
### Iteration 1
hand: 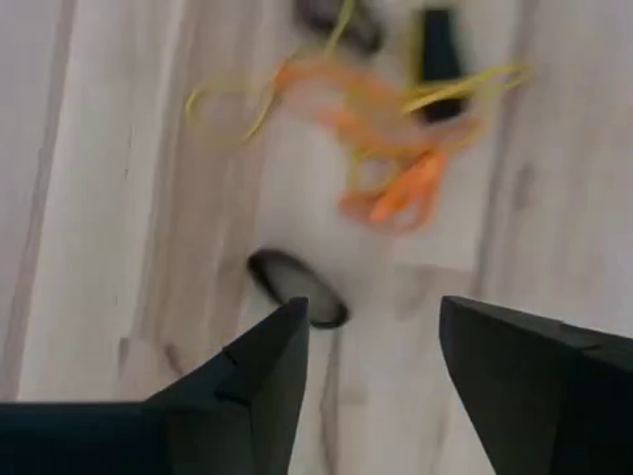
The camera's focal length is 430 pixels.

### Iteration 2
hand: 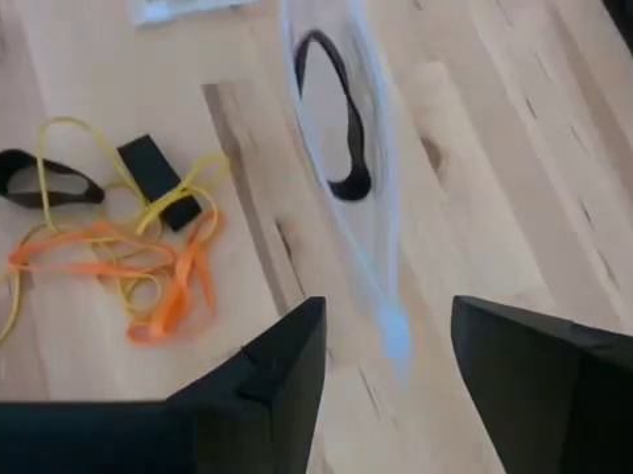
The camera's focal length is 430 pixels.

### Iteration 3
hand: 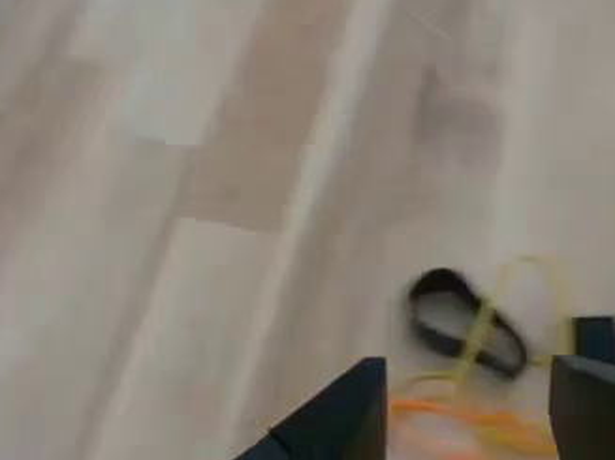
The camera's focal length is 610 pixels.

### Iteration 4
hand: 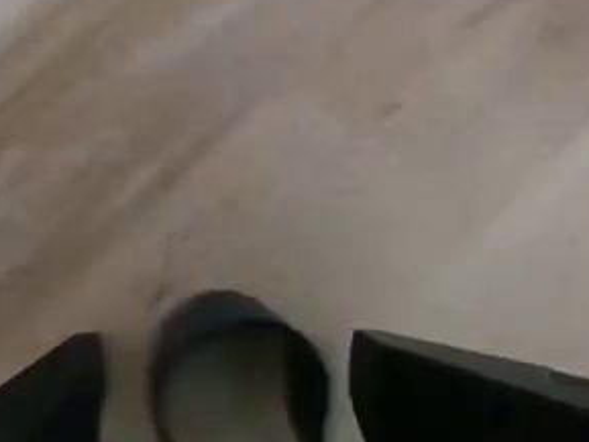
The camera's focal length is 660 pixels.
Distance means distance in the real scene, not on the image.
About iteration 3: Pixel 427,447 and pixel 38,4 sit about 11.4 in from each other.
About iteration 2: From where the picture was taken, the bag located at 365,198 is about 10.9 in away.
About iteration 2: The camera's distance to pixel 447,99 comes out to 12.1 in.
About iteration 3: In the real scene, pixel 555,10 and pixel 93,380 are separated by 11.1 in, point to point.
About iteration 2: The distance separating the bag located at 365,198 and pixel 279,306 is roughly 3.5 in.
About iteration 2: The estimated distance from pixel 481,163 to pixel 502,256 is 2.7 in.
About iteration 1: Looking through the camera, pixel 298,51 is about 8.6 in away.
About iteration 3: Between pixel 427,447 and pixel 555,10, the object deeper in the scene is pixel 555,10.
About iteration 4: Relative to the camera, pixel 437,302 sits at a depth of 4.7 in.
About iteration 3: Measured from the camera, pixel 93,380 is 9.4 in away.
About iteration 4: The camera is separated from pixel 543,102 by 4.8 in.
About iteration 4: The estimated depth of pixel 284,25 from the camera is 4.1 in.
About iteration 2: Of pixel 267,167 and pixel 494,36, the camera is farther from pixel 494,36.
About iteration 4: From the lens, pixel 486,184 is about 4.7 in away.
